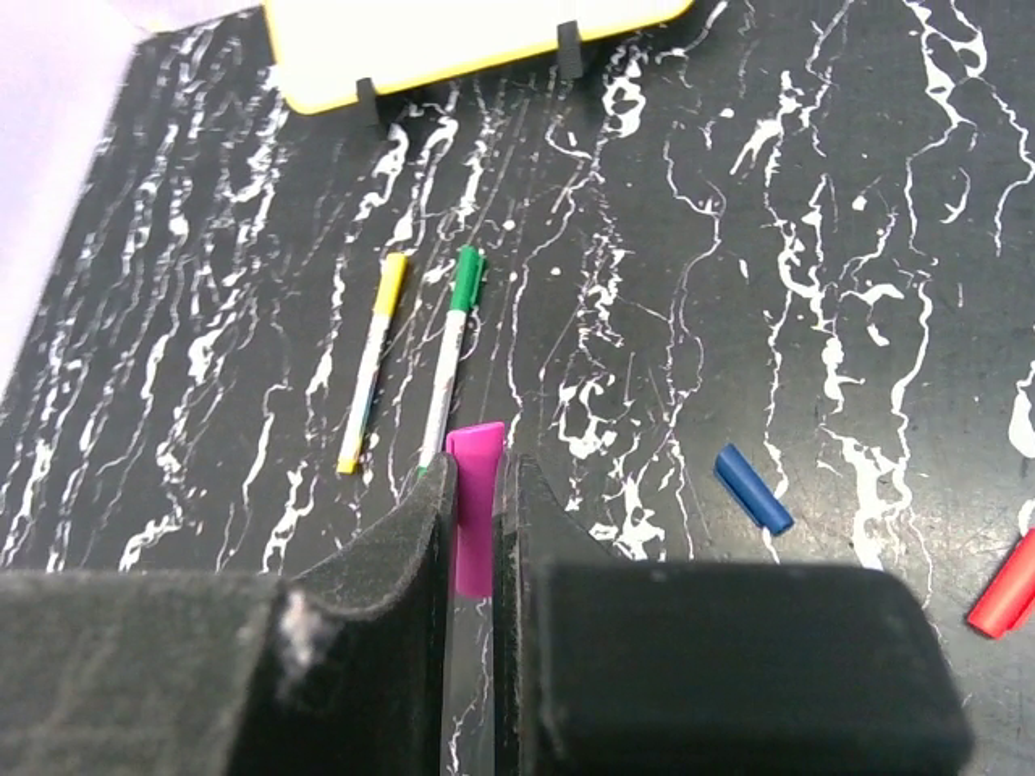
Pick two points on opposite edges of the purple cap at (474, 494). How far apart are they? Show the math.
Real size ≈ 3.9 cm
Opposite edges: (474, 425), (474, 597)
Size in the image = 597 - 425 = 172 px
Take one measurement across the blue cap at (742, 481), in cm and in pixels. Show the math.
Real size ≈ 4.2 cm
Opposite edges: (720, 453), (783, 533)
Size in the image = sqrt((783 - 720)^2 + (533 - 453)^2) = 102 px
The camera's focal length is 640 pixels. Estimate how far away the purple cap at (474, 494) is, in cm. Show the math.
Depth = focal length * real size / size in the image = 640 * 3.9 / 172 = 14.5 cm
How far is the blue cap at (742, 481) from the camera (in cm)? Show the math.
Depth = focal length * real size / size in the image = 640 * 4.2 / 102 = 26.4 cm
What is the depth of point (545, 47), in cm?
37.7
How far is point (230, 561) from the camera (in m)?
0.401
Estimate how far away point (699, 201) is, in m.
0.336
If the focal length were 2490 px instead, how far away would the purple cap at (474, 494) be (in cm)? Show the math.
Depth = focal length * real size / size in the image = 2490 * 3.9 / 172 = 56.5 cm
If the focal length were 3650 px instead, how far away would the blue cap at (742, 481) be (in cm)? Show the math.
Depth = focal length * real size / size in the image = 3650 * 4.2 / 102 = 150.3 cm
